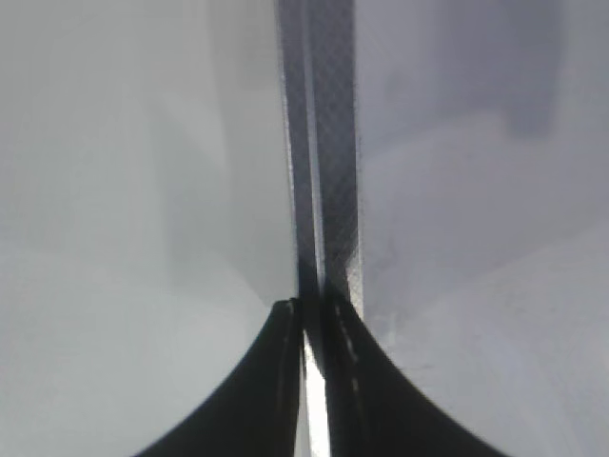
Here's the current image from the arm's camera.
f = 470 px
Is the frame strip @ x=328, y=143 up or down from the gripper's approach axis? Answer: Go up.
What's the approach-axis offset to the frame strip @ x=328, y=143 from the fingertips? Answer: Looks like 1.2 cm.
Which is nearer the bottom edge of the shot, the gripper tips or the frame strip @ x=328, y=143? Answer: The gripper tips are closer to the bottom edge than the frame strip @ x=328, y=143.
